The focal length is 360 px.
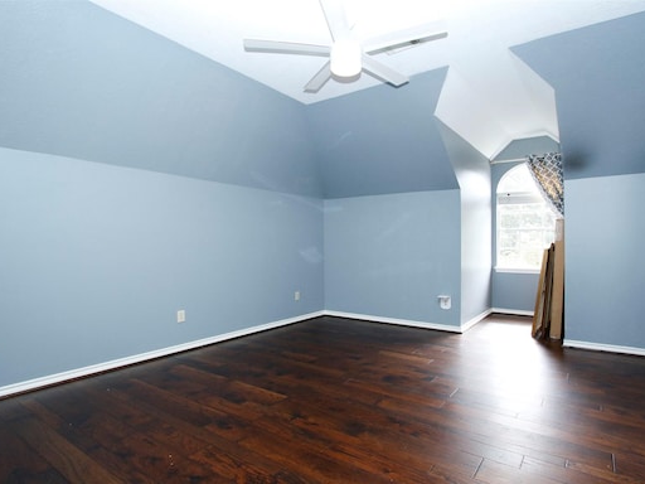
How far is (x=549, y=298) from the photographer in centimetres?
424

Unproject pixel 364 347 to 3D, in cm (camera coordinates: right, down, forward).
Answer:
(47, 114, 393)

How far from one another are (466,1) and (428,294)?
335cm

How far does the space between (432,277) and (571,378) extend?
205 cm

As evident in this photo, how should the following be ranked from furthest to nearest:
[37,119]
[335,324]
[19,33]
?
[335,324], [37,119], [19,33]

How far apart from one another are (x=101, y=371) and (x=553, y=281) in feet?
15.8

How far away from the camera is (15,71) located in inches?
101

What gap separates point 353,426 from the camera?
87.1 inches

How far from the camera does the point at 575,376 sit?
290 centimetres

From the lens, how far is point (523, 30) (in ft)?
8.38

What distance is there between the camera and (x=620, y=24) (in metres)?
2.39

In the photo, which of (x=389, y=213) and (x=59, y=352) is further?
(x=389, y=213)

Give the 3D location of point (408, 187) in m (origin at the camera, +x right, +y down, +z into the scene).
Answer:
(1.17, -0.74, 4.83)

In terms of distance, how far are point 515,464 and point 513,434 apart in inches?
12.6

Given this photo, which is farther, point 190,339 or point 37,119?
point 190,339

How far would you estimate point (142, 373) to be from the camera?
10.8 feet

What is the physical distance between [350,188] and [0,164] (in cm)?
367

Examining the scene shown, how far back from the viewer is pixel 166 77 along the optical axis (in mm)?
3042

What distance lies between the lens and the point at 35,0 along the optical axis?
7.38 feet

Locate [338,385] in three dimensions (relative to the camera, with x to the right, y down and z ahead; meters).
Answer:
(0.13, 1.13, 2.88)

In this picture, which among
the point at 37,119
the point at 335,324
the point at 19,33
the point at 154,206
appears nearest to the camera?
the point at 19,33

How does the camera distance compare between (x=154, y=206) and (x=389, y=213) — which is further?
(x=389, y=213)

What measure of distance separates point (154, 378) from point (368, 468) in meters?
2.12
